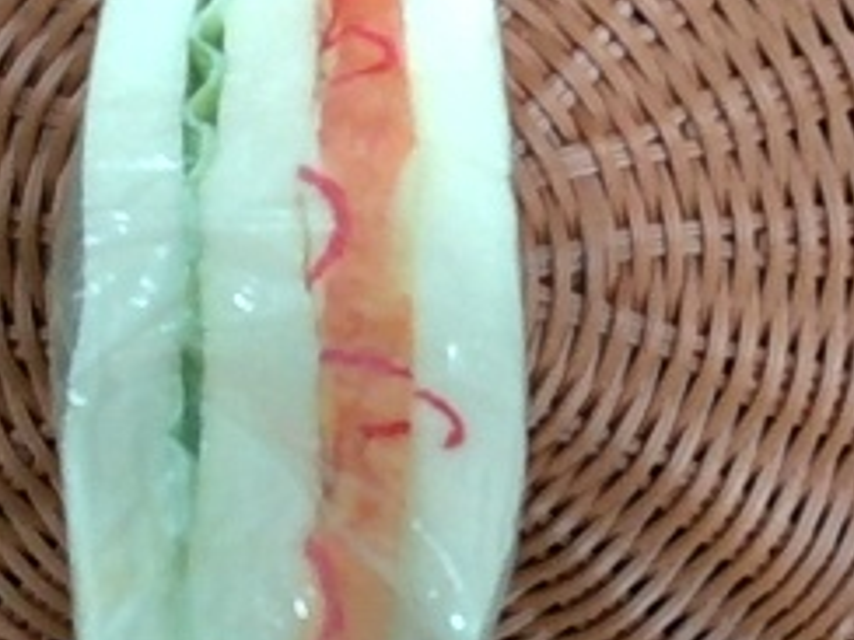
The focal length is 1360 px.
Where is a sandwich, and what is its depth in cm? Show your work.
Location: (292, 452)
Opposite edges: (61, 449), (523, 449)
Apparent size = 523 - 61 = 462 px
Actual size ≈ 4.8 cm
Depth = focal length · actual size / apparent size = 1360 · 4.8 / 462 = 14.1 cm
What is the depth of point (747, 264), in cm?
21.5
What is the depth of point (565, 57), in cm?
21.2
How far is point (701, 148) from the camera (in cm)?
21.3
